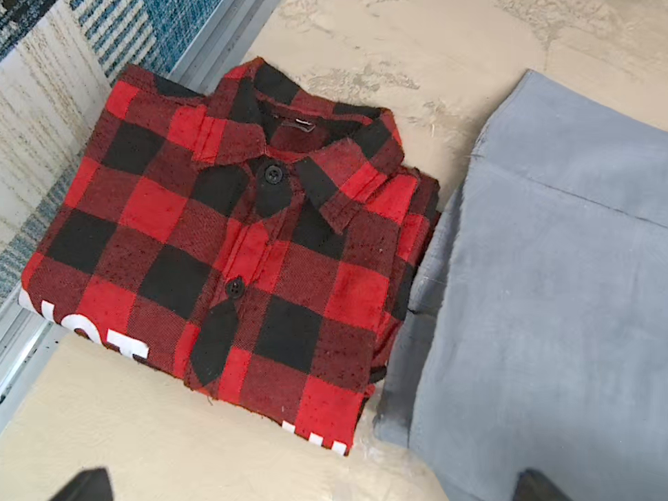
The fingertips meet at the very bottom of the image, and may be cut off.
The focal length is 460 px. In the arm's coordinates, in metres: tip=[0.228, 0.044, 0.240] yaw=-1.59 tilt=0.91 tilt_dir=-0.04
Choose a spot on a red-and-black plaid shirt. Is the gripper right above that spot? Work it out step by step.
Red-and-black plaid shirt: at (231, 249)
Where the gripper would land: (294, 475)
Offset right in the image ≈ -0.045 m
Offset up in the image ≈ 0.132 m
Image right, in the arm's axes = (cos(yaw), sin(yaw)) = (cos(-1.59), sin(-1.59)) = (-0.019, -1.000)
Image up, in the arm's axes = (-sin(yaw), cos(yaw)) = (1.000, -0.019)
Move = offset right · image right + offset up · image up = -0.045 · (-0.019, -1.000) + 0.132 · (1.000, -0.019) = (0.133, 0.042) m
Goal = tip + move = (0.228, 0.044) + (0.133, 0.042) = (0.361, 0.086) m
Distance to move = √(0.133² + 0.042²) = 0.139 m
Lined up (within 0.02 m)? 0.139 ≥ 0.02, so no
